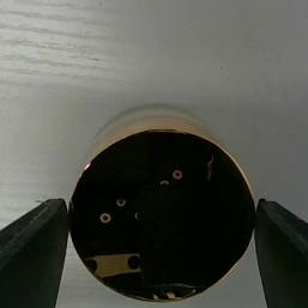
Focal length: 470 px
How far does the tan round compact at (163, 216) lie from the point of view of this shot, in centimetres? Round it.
14 centimetres.
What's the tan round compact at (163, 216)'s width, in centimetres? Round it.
5 centimetres.
